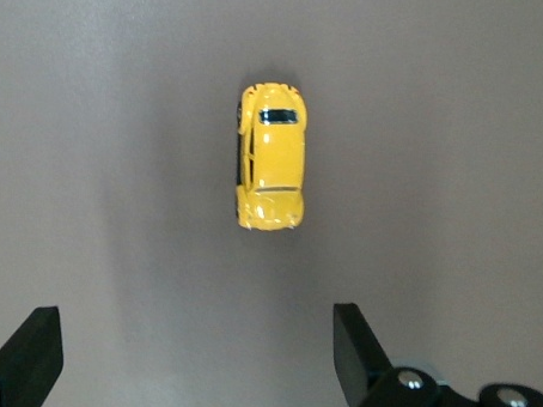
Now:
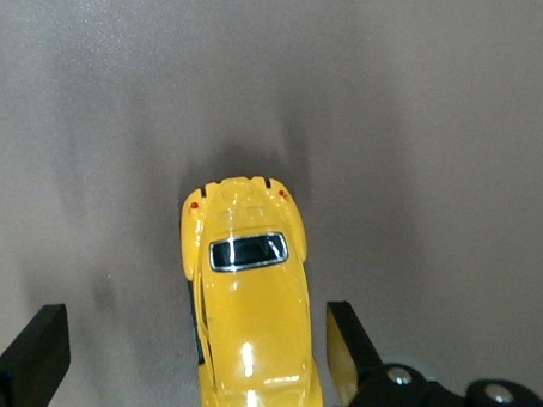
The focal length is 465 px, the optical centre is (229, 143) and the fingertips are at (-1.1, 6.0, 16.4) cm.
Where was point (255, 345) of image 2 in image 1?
[276, 164]
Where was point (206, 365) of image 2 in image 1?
[245, 179]
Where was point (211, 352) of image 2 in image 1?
[252, 167]
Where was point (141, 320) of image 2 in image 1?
[204, 157]
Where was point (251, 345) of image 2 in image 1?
[275, 163]
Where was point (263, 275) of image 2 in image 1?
[285, 129]
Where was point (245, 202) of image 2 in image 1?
[278, 93]
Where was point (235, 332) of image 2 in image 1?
[267, 154]
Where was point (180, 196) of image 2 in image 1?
[240, 89]
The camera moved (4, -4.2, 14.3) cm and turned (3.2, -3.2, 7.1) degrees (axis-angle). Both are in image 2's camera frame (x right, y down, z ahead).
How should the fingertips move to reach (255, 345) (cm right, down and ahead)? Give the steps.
Same point in image 1: (276, 164)
Lens distortion: small
Corrected for the turn = (276, 164) rotated by (-3.2, 3.2, -7.1) degrees = (306, 183)
Shift in y = 183 - 345 = -162 px
Pixels from centre = 183 - 143 = 40 px
Depth = (focal length × move down - pixels from centre × move ahead) / shift = (465 × (-4.2) - 40 × 14.3) / (-162) = (-1953 - 572) / (-162) = -2525 / (-162) = 15.6 cm
Right of the camera = (x - centre x) × depth / focal length = (255 - 229) × 15.6 / 465 = 0.9 cm
Down from the camera = (y - centre y) × depth / focal length = (345 - 143) × 15.6 / 465 = 6.8 cm
From the fingertips = (right, down, depth) - fingertips = (0.9, 6.8, 15.6) - (-1.1, 6.0, 16.4) = (2.0, 0.8, -0.8) cm
If I closed now, would that point be between the fingertips? yes
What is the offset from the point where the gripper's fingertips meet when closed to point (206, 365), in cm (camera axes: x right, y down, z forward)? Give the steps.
Same point in image 1: (245, 179)
Lens distortion: small
Corrected for the turn = (245, 179) rotated by (-3.2, 3.2, -7.1) degrees = (277, 201)
Shift in y = 201 - 365 = -164 px
Pixels from centre = 201 - 143 = 58 px
Depth = (focal length × move down - pixels from centre × move ahead) / shift = (465 × (-4.2) - 58 × 14.3) / (-164) = (-1953 - 829.4) / (-164) = -2782.4 / (-164) = 17.0 cm
Right of the camera = (x - centre x) × depth / focal length = (206 - 229) × 17.0 / 465 = -0.8 cm
Down from the camera = (y - centre y) × depth / focal length = (365 - 143) × 17.0 / 465 = 8.1 cm
From the fingertips = (right, down, depth) - fingertips = (-0.8, 8.1, 17.0) - (-1.1, 6.0, 16.4) = (0.3, 2.1, 0.6) cm
If I closed now, would that point be between the fingertips? no
